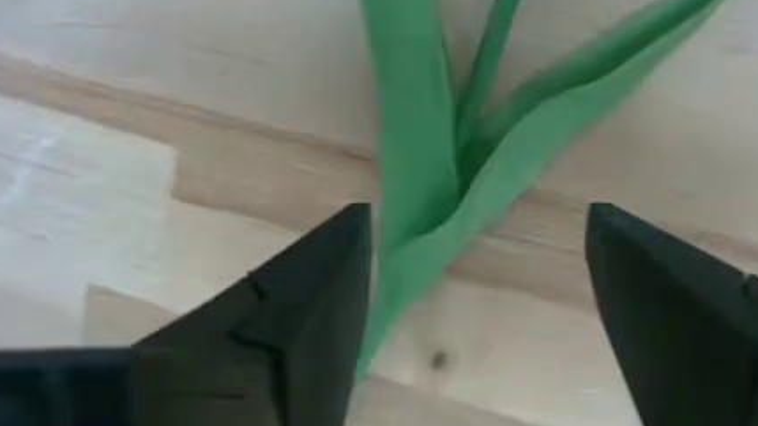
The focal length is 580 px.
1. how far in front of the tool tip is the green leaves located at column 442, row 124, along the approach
Approximately 0.9 in.
